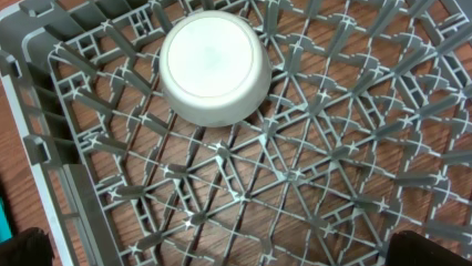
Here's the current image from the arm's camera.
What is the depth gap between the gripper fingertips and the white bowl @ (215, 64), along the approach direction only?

The white bowl @ (215, 64) is 0.253m ahead.

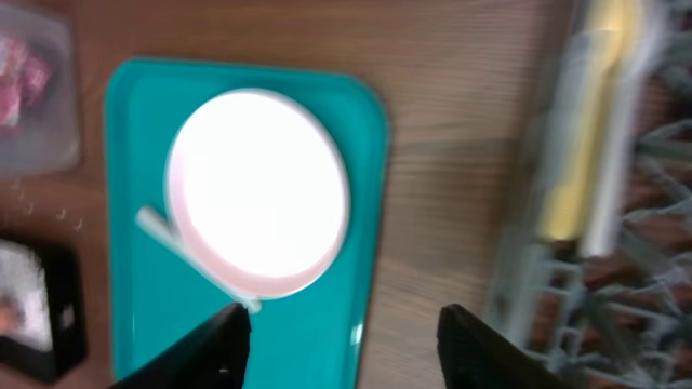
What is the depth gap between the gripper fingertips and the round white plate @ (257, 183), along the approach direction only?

The round white plate @ (257, 183) is 0.226m ahead.

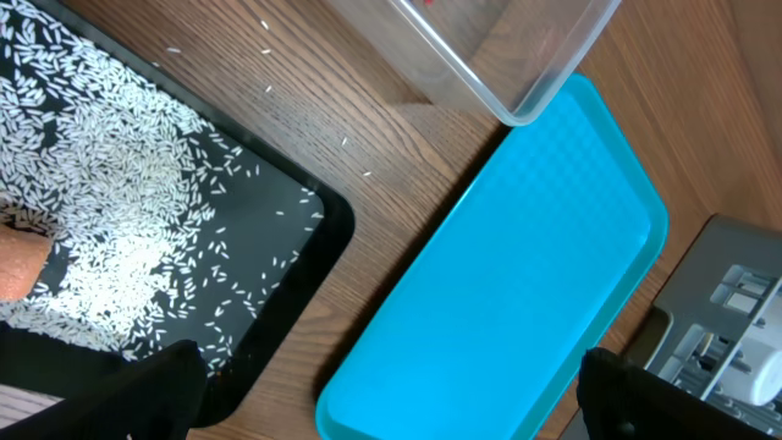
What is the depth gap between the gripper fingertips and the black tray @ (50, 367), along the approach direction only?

The black tray @ (50, 367) is 0.101m ahead.

